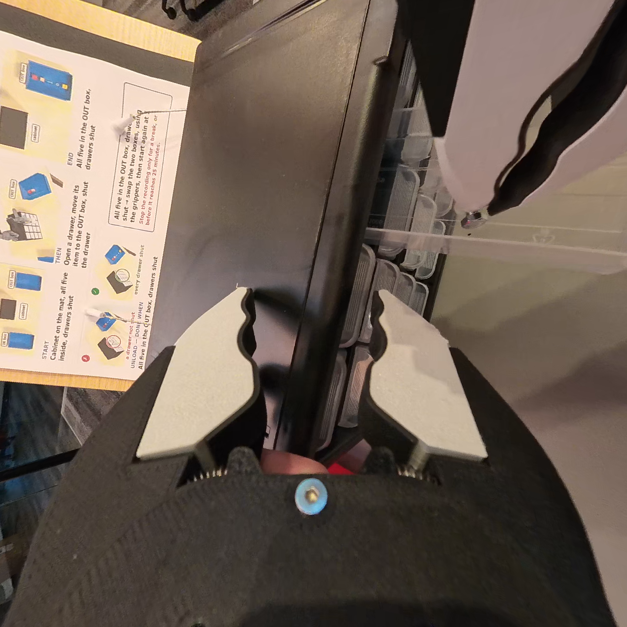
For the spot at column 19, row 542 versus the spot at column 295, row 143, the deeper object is the spot at column 19, row 542.
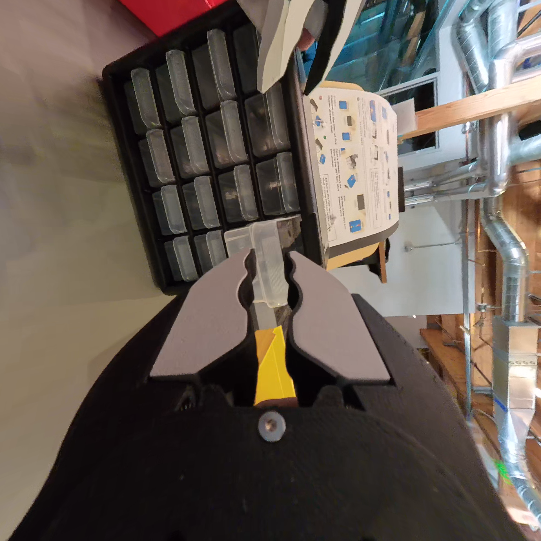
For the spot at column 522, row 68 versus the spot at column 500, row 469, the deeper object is the spot at column 500, row 469.
